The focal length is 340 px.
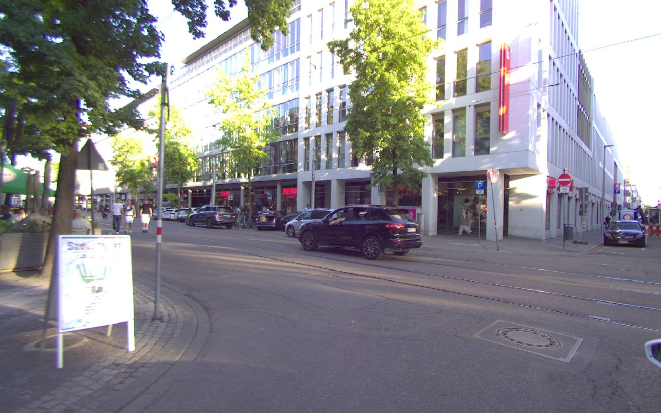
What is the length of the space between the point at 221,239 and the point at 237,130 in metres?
15.7

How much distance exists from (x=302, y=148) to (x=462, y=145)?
46.8 ft

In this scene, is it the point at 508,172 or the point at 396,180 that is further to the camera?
the point at 508,172

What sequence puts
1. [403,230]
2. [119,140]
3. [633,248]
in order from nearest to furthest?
[403,230] < [633,248] < [119,140]

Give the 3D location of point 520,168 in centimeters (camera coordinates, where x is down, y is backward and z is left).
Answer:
(-221, -1901, -1050)

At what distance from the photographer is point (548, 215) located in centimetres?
2324

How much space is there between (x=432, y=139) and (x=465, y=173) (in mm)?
3763

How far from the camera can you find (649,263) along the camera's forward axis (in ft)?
35.7

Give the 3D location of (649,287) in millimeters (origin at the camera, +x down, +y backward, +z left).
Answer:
(1603, -7218, -6735)

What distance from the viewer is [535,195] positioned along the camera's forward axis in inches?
800

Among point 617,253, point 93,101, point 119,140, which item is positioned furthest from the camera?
point 119,140

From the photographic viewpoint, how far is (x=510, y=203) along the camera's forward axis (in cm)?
2125

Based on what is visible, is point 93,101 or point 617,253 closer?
point 93,101

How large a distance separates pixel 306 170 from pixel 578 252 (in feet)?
66.0

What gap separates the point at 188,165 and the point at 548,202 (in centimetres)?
3660

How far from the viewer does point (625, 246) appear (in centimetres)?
1686

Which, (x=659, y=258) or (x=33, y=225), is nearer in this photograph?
(x=33, y=225)

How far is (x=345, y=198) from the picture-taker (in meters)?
33.9

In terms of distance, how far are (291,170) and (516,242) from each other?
19383mm

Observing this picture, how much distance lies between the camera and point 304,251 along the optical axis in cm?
1195

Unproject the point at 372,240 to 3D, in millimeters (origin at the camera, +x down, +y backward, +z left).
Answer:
(975, -10821, -1268)

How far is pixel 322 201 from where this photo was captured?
32879mm

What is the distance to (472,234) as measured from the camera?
787 inches
